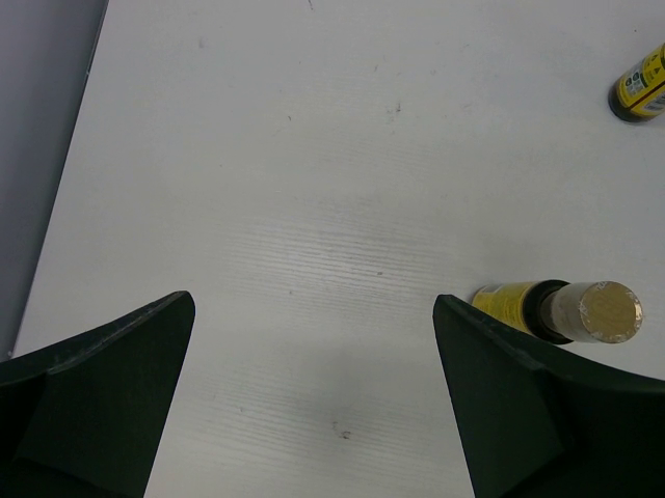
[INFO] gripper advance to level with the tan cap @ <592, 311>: 11 mm
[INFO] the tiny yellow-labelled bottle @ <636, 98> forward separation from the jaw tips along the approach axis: 216 mm
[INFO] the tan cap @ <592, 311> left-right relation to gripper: Right
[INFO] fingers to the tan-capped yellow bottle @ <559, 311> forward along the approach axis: 20 mm
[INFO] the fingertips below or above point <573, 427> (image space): Above
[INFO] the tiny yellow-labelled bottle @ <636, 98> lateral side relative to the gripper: Right
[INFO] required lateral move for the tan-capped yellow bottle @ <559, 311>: Right
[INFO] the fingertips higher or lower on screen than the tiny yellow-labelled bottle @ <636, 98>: Lower
